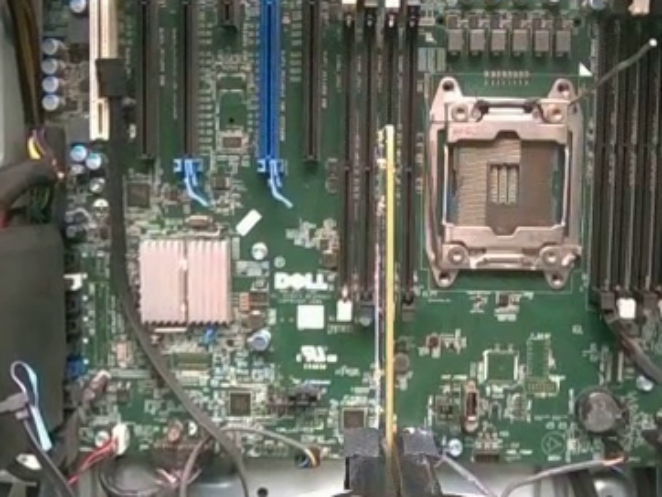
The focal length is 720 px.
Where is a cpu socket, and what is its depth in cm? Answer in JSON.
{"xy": [501, 200], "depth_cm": 35.5}
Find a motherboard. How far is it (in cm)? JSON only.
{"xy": [289, 194], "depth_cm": 36.2}
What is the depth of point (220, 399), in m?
0.371
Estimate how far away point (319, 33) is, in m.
0.352
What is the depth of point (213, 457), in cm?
37.1
